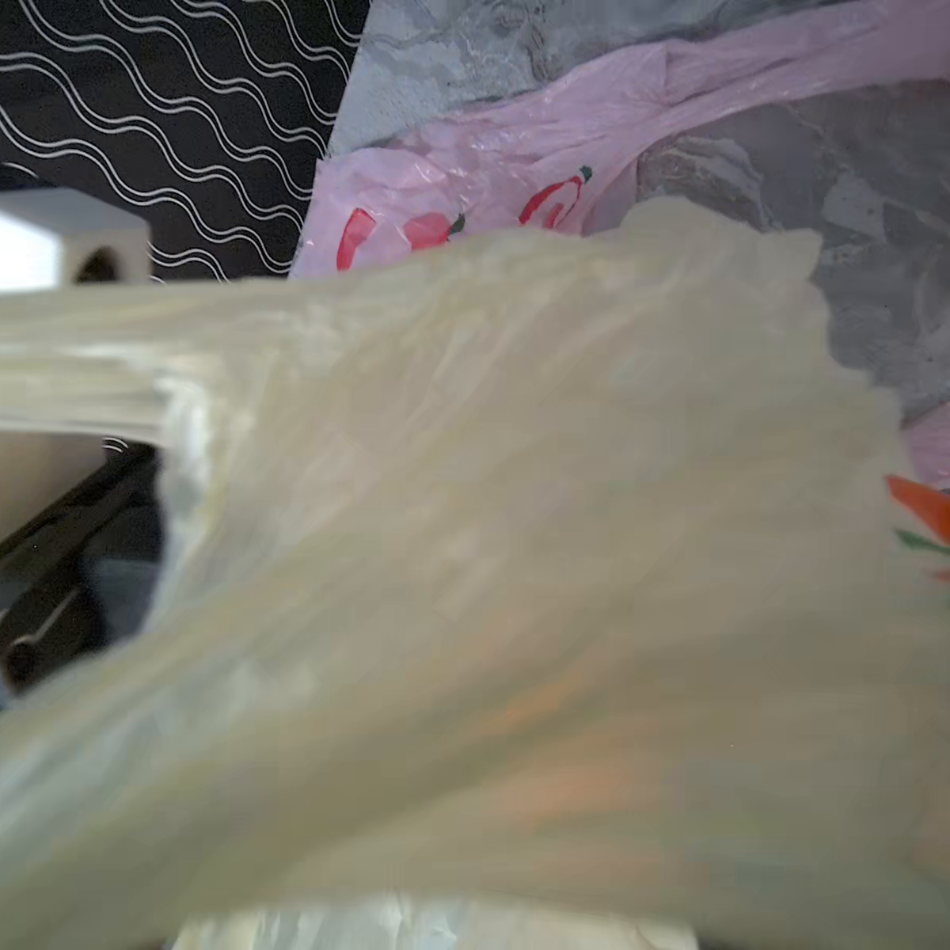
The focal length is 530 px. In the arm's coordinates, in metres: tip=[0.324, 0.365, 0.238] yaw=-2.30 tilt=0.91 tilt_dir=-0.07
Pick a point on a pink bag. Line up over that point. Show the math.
Pink bag: at (533, 160)
Going straight down, the gripper lands at: (718, 654)
Gap right in the picture ~ -0.080 m
Gap up in the picture ~ 0.293 m
Picture right, in the arm's axes = (cos(yaw), sin(yaw)) = (cos(-2.30), sin(-2.30)) = (-0.666, -0.746)
Picture up, in the arm's axes = (-sin(yaw), cos(yaw)) = (0.746, -0.666)
Move = gap right * picture right + gap up * picture up = -0.080 * (-0.666, -0.746) + 0.293 * (0.746, -0.666) = (0.272, -0.135) m
Target = tip + move = (0.324, 0.365) + (0.272, -0.135) = (0.596, 0.230) m
Distance to move = sqrt(0.272**2 + (-0.135)**2) = 0.304 m
Lined up before moving (within 0.02 m)? 0.304 >= 0.02, so no
